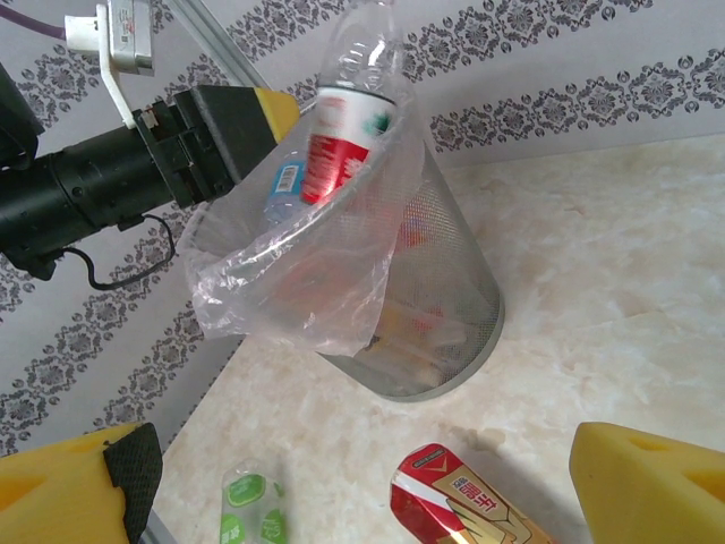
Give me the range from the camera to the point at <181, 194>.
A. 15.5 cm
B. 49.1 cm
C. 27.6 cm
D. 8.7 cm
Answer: C.
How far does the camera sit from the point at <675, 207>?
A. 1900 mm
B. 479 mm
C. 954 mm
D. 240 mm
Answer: B.
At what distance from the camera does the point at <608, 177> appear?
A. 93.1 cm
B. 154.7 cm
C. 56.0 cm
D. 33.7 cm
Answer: C.
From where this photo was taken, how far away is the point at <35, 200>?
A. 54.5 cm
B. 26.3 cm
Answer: B.
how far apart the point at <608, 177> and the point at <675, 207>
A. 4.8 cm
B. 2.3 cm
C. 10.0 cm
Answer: C.
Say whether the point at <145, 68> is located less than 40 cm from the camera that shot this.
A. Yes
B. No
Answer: A.
